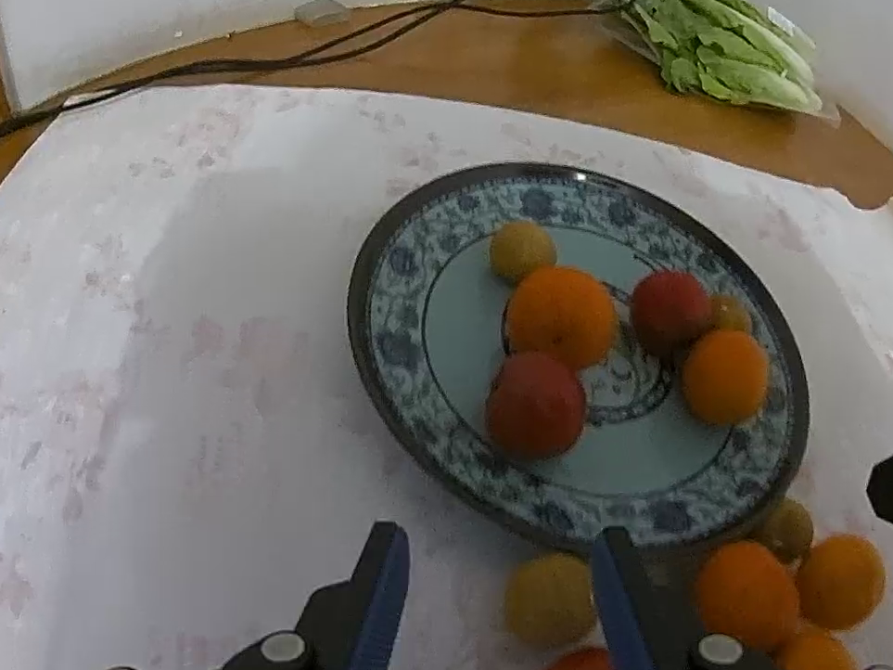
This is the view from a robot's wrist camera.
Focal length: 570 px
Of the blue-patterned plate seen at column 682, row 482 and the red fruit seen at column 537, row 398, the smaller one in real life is the red fruit.
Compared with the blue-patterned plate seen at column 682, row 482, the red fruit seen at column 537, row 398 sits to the left in the photo.
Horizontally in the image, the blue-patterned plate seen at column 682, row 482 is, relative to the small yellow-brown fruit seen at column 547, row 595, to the right.
